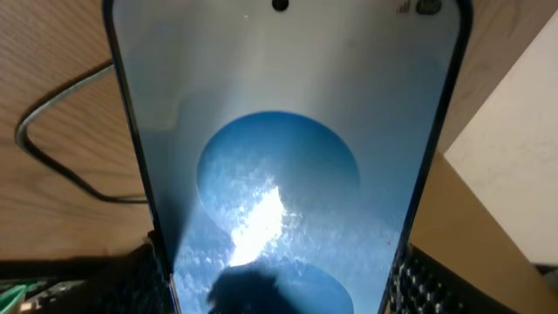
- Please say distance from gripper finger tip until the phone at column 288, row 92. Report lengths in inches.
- 2.2 inches
